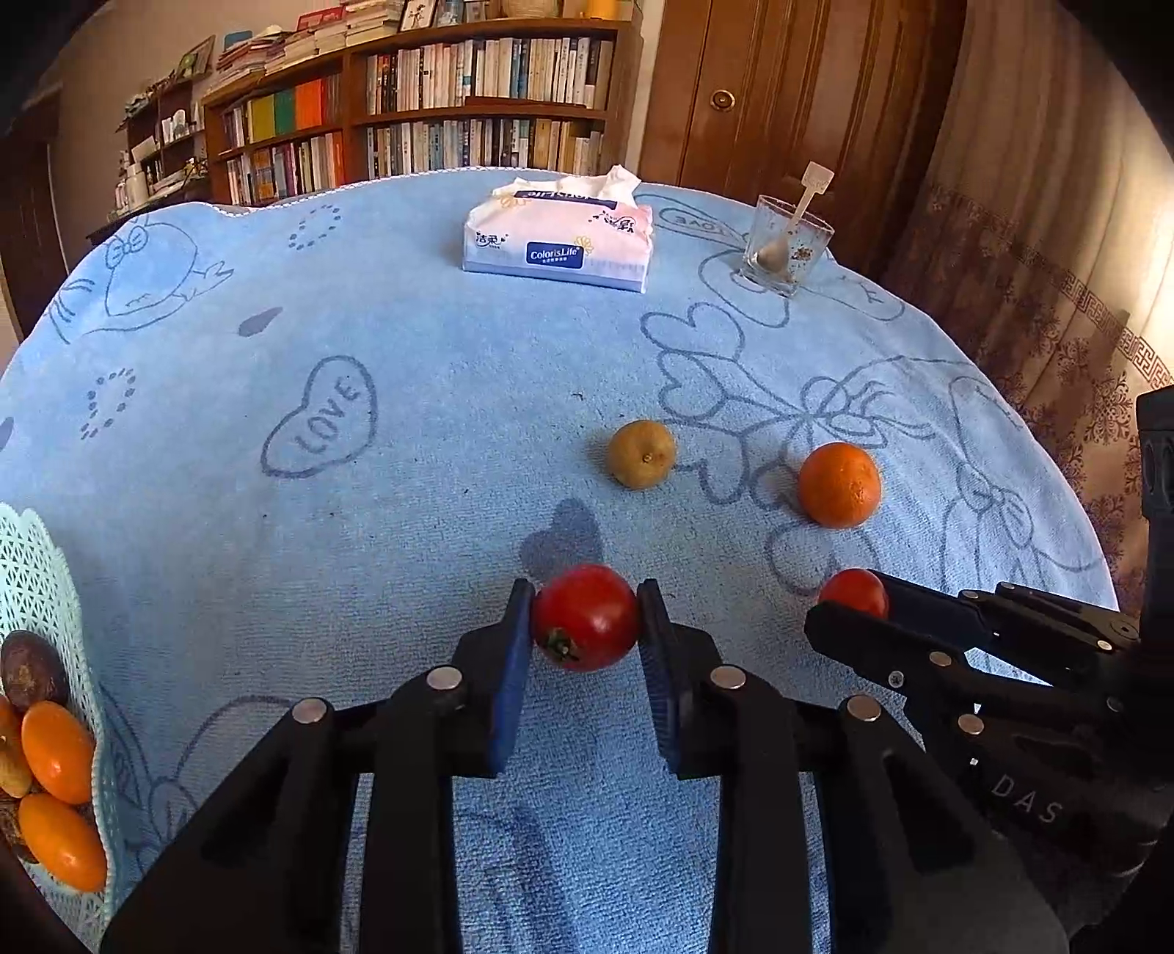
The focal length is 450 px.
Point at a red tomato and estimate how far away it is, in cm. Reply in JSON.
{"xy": [585, 617], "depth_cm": 10.6}
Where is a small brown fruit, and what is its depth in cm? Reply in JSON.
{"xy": [642, 452], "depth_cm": 17.0}
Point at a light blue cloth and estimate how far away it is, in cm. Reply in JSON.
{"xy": [295, 448], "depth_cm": 17.1}
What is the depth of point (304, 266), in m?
0.279
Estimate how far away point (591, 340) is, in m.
0.245
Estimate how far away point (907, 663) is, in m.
0.091
